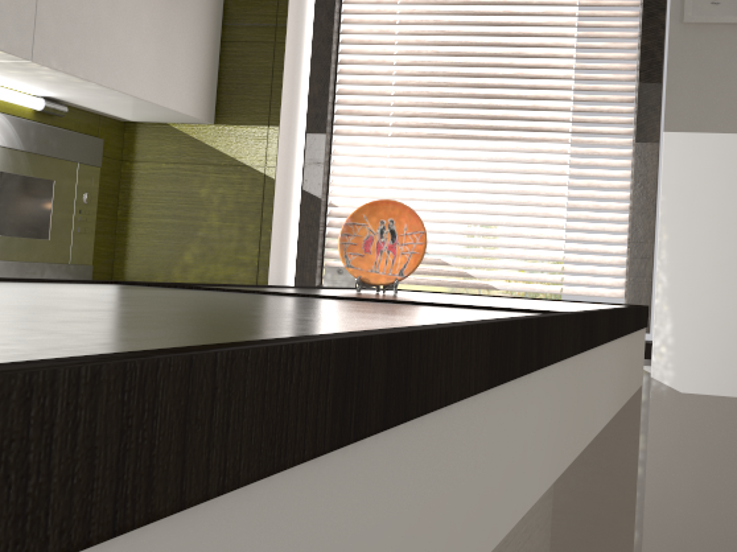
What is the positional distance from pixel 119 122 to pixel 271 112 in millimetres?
530

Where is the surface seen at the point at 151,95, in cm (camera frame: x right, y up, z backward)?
(-64, 53, -348)

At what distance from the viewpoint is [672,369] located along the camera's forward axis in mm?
3366

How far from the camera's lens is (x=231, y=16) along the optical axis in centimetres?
391

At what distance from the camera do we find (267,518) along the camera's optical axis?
50 centimetres

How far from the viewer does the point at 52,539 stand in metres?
0.33

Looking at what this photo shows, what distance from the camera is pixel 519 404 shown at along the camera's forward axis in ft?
3.59

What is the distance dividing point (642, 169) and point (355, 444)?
320 cm

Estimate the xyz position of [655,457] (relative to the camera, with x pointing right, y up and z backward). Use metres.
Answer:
(0.83, -0.53, -3.38)

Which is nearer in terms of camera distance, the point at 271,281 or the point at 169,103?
the point at 169,103

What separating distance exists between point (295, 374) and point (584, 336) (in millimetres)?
1087

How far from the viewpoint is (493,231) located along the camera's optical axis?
384 centimetres

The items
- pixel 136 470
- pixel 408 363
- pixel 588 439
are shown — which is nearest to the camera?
pixel 136 470

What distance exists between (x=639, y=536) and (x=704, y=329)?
660 mm

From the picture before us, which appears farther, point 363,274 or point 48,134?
point 48,134

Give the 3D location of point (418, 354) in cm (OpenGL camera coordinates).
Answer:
(3, -5, -70)

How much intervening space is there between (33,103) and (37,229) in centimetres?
38

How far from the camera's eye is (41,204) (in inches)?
140

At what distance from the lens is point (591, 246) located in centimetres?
375

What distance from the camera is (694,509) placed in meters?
3.34

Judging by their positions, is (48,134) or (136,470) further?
(48,134)

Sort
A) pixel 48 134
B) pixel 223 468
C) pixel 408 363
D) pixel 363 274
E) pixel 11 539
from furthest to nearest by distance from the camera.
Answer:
1. pixel 48 134
2. pixel 363 274
3. pixel 408 363
4. pixel 223 468
5. pixel 11 539

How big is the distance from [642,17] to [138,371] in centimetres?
354
